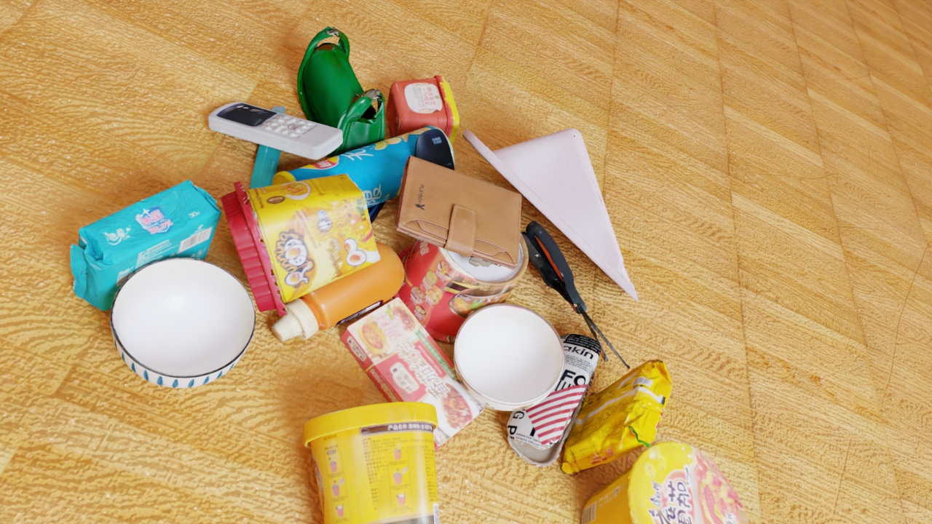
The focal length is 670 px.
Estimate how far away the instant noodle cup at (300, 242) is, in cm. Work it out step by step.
Edge pixels: (236, 250), (367, 208)
Real span across the line of sight ≈ 13.3 cm
Span in the image = sqrt((367 - 236)^2 + (250 - 208)^2) = 138 px
Distance from the camera = focal length * real span / span in the image = 670 * 13.3 / 138 = 64.6 cm
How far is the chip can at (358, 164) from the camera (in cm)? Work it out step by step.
Edge pixels: (272, 183), (443, 132)
Real span across the line of sight ≈ 20.7 cm
Span in the image = sqrt((443 - 272)^2 + (183 - 132)^2) = 178 px
Distance from the camera = focal length * real span / span in the image = 670 * 20.7 / 178 = 77.9 cm
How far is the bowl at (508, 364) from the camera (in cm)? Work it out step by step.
Edge pixels: (453, 357), (564, 357)
Real span across the line of sight ≈ 11.6 cm
Span in the image = 564 - 453 = 111 px
Distance from the camera = focal length * real span / span in the image = 670 * 11.6 / 111 = 70.0 cm
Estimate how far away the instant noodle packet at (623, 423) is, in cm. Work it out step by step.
Edge pixels: (562, 458), (671, 387)
Real span across the line of sight ≈ 13.8 cm
Span in the image = sqrt((671 - 562)^2 + (458 - 387)^2) = 130 px
Distance from the camera = focal length * real span / span in the image = 670 * 13.8 / 130 = 71.1 cm
